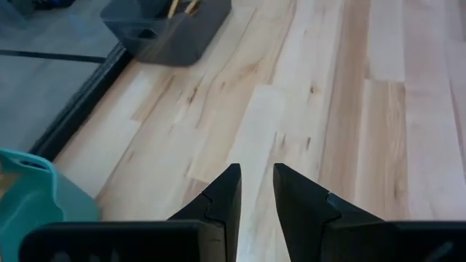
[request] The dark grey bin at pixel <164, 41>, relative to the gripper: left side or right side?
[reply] Left
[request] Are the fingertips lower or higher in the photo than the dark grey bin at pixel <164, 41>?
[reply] Lower
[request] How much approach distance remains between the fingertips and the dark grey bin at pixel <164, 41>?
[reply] 25.4cm
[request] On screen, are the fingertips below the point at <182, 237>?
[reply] No
